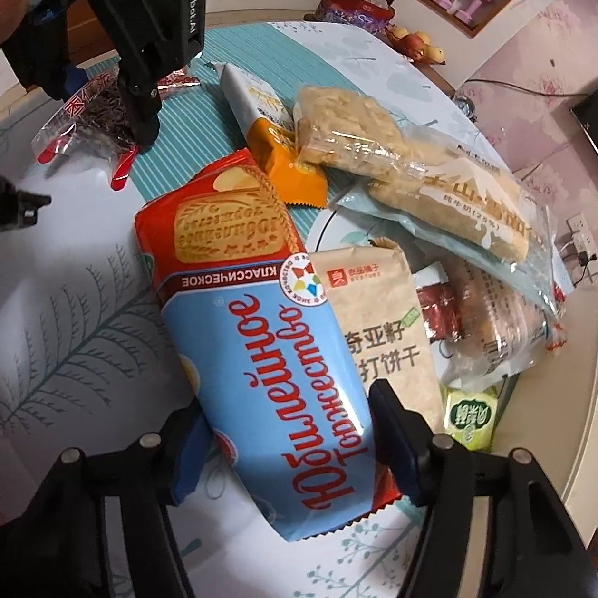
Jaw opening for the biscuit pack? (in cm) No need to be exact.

6 cm

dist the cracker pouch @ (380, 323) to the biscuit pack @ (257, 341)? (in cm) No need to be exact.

7 cm

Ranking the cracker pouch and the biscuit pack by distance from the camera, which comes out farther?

the cracker pouch

